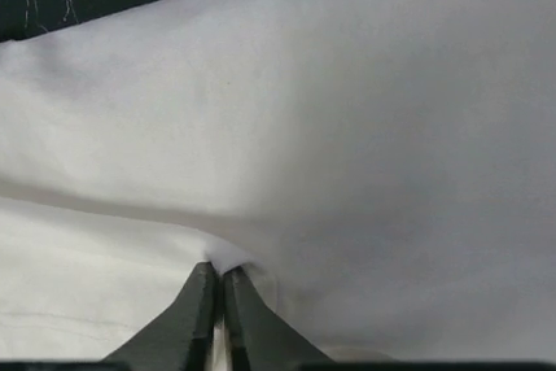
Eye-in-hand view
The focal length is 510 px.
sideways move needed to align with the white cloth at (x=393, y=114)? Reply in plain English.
The lateral move that lines the hand up with the white cloth at (x=393, y=114) is 4.0cm right.
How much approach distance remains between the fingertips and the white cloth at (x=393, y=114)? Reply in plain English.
Projected onto the approach axis, the distance from the fingertips to the white cloth at (x=393, y=114) comes to 0.8cm.
